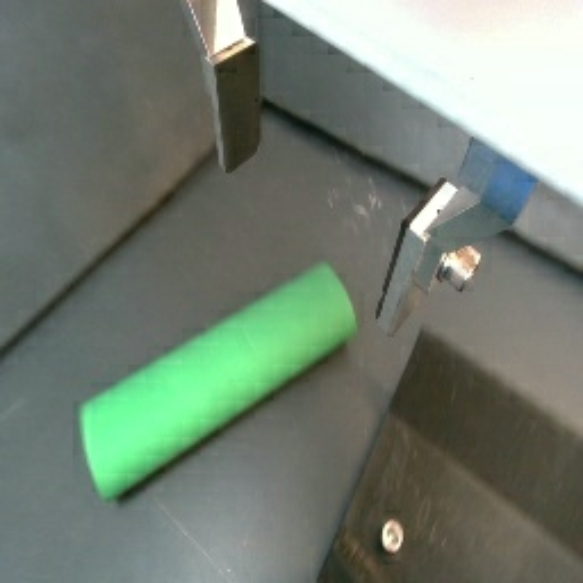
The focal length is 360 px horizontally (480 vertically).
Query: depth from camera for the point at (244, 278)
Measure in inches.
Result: Its depth is about 10.0 inches.
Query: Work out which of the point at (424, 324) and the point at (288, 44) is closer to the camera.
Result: The point at (424, 324) is closer.
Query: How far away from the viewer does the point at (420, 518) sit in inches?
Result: It's 6.9 inches away.
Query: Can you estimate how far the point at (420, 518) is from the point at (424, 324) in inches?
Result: About 3.7 inches, straight-line.
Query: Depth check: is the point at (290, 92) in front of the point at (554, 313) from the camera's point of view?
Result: No.
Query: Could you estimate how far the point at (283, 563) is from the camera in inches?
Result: Approximately 6.8 inches.
